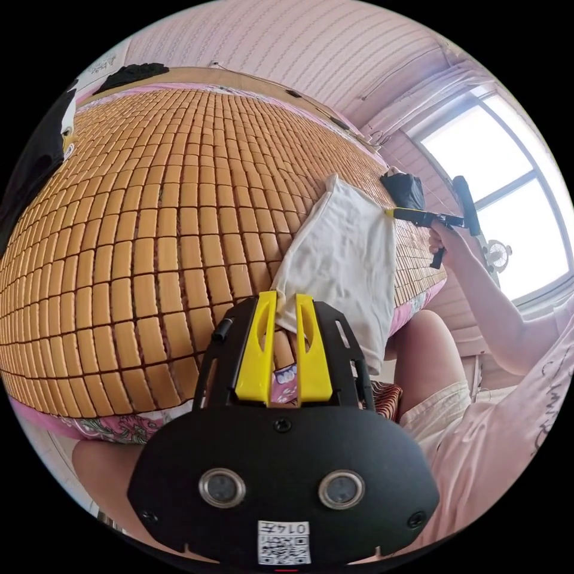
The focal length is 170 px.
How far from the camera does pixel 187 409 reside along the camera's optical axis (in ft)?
0.348

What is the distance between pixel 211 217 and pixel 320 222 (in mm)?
160

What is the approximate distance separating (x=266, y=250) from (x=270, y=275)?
1.16 inches

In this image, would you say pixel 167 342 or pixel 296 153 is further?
pixel 296 153

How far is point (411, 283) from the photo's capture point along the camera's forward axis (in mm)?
379

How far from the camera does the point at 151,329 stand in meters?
0.107

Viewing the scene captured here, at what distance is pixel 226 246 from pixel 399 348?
0.462 m

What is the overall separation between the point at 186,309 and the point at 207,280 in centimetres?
3.3

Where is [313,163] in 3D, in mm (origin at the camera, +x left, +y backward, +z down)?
(-55, -322, -301)

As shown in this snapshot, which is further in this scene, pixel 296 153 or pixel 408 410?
pixel 296 153

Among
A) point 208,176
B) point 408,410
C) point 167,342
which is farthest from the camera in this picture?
point 408,410

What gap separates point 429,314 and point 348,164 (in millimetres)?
524

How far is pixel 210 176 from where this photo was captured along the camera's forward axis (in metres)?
0.172

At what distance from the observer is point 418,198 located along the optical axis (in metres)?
0.571

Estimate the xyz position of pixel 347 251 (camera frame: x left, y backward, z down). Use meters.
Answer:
(-0.094, -0.259, -0.067)

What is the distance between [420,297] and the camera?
0.404 meters

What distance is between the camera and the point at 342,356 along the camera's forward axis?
7.6cm

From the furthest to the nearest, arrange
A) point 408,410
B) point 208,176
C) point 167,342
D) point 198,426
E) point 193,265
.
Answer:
point 408,410 → point 208,176 → point 193,265 → point 167,342 → point 198,426

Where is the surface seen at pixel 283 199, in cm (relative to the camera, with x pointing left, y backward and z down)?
(0.9, -22.4, -13.6)

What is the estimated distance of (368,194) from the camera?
41.7cm

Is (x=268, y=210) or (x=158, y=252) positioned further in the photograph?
(x=268, y=210)

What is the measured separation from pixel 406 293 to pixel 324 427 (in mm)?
409

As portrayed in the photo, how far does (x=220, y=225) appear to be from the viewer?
16.6 cm
